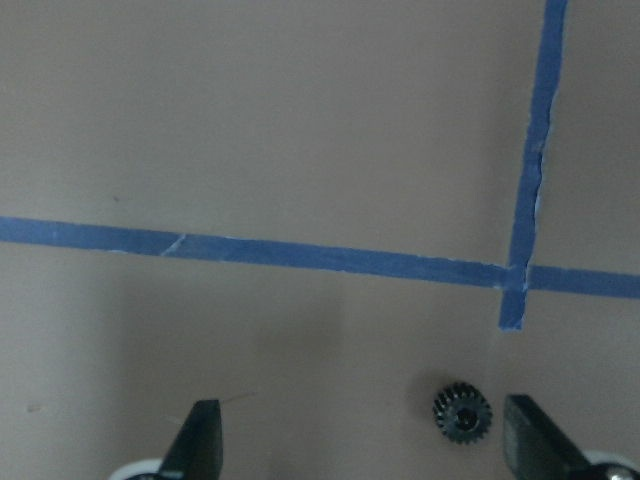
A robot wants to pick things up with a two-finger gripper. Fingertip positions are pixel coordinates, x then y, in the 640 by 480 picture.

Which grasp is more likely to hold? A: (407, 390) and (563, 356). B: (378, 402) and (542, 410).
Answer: B

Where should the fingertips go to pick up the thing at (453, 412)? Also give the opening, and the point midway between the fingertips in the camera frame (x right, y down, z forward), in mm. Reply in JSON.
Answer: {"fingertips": [[415, 439], [505, 380]], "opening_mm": 44, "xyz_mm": [56, 69, 191]}

